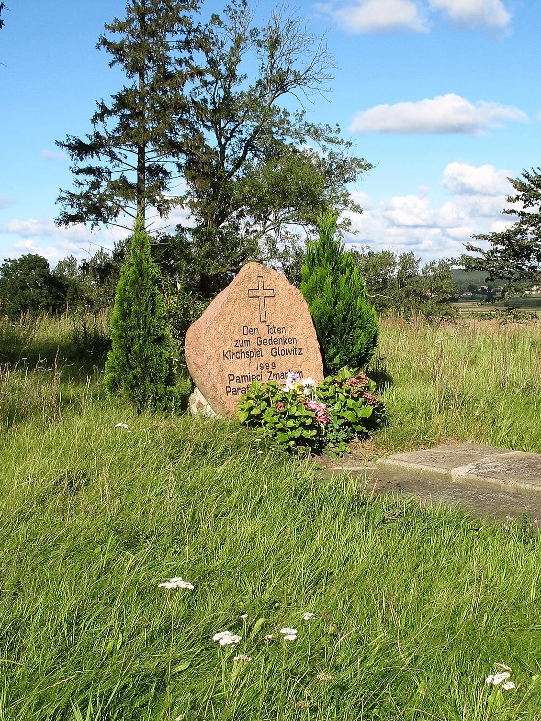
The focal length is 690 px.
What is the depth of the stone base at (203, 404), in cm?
642.6
